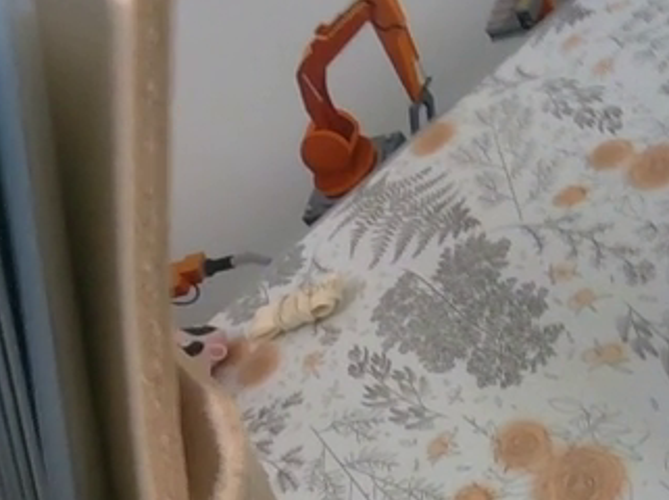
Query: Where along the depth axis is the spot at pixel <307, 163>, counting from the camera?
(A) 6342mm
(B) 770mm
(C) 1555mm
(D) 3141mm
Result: (B) 770mm
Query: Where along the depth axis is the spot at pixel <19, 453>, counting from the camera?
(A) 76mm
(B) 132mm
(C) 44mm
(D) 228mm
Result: (A) 76mm
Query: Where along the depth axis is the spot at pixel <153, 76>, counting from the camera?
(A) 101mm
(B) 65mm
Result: (B) 65mm
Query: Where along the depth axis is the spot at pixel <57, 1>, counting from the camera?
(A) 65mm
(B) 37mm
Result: (A) 65mm
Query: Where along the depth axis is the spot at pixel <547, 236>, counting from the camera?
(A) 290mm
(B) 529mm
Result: (B) 529mm
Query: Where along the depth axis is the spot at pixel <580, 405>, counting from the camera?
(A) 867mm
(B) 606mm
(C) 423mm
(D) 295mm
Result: (C) 423mm
